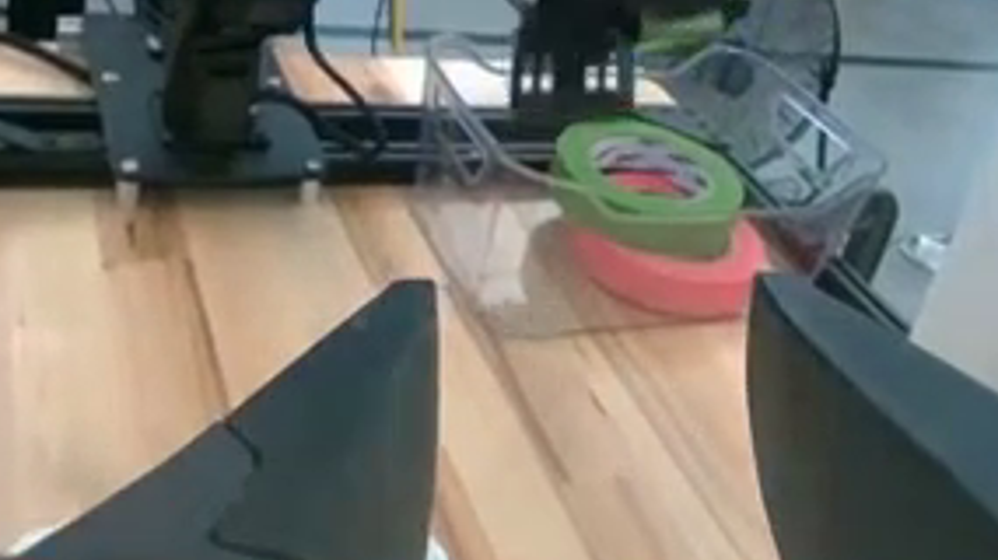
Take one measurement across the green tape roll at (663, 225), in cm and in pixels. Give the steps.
Physical size ≈ 11.5 cm
Opposite edges: (553, 156), (736, 217)
Apparent size = √((736 − 553)² + (217 − 156)²) = 193 px
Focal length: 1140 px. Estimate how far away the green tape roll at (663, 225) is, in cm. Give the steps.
Depth = focal length × physical size ÷ apparent size = 1140 × 11.5 ÷ 193 = 67.9 cm
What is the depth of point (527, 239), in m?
0.697
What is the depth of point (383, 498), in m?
0.075
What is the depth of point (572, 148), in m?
0.692
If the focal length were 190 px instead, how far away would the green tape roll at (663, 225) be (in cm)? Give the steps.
Depth = focal length × physical size ÷ apparent size = 190 × 11.5 ÷ 193 = 11.3 cm
